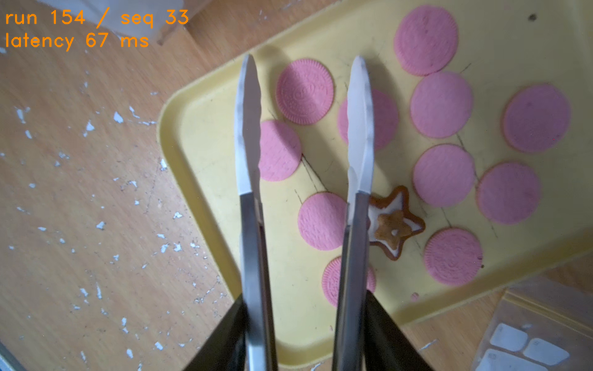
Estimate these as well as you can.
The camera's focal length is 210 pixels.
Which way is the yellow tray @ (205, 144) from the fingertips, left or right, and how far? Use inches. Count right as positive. -3
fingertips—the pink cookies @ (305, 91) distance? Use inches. 5
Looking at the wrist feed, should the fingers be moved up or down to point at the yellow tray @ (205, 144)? up
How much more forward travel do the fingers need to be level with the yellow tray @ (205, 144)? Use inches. 4
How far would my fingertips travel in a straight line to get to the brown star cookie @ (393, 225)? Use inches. 3
